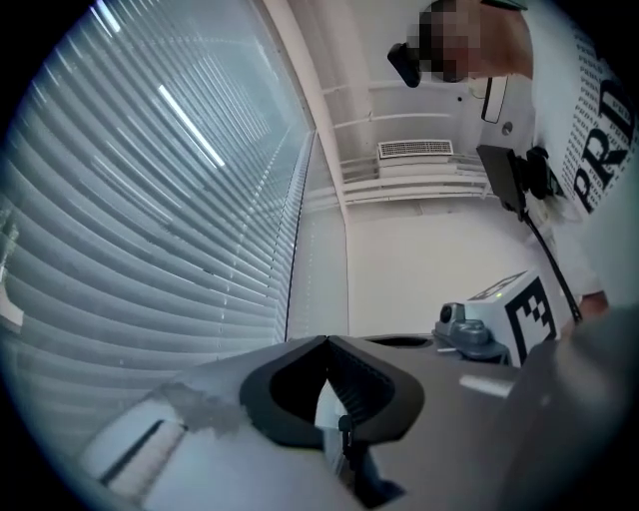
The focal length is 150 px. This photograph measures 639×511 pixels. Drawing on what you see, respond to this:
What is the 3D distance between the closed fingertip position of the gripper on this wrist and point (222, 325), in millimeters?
182

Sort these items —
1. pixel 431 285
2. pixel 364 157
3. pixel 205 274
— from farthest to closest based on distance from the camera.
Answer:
1. pixel 364 157
2. pixel 431 285
3. pixel 205 274

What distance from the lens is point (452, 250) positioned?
1536 millimetres

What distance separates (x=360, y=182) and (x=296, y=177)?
4.637 feet

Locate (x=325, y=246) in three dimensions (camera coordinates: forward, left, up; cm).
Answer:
(83.2, -2.0, 5.9)

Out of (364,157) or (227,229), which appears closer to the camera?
(227,229)

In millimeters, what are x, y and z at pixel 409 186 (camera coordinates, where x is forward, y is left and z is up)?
(1645, -1102, 892)

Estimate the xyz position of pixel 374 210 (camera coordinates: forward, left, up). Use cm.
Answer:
(206.1, -75.9, 67.6)

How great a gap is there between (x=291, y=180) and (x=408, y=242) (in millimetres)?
1725

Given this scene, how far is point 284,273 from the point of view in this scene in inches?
14.67

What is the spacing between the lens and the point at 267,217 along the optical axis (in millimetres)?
334

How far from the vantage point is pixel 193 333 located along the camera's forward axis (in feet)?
0.467

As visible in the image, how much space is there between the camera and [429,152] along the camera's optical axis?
4.266 ft

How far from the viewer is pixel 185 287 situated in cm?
14.5

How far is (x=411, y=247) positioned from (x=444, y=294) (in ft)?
2.219

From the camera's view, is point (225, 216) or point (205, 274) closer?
point (205, 274)

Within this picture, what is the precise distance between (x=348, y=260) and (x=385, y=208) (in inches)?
39.37

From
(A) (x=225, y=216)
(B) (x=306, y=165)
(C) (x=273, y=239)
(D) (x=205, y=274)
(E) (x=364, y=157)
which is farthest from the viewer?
(E) (x=364, y=157)

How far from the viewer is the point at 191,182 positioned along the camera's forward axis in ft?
0.509

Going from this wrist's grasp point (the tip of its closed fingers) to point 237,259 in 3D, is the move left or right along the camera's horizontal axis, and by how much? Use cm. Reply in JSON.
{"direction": "left", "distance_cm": 15.4}

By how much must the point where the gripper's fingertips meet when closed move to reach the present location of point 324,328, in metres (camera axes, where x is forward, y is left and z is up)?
(0.550, -0.004, -0.283)

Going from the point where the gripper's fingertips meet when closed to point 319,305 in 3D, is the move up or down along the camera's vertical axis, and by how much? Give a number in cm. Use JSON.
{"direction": "down", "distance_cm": 15.9}

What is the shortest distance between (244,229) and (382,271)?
5.326 feet

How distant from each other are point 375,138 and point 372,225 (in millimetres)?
1196

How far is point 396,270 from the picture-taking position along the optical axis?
63.20 inches

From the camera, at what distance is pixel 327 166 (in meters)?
1.133

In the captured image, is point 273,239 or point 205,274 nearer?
point 205,274
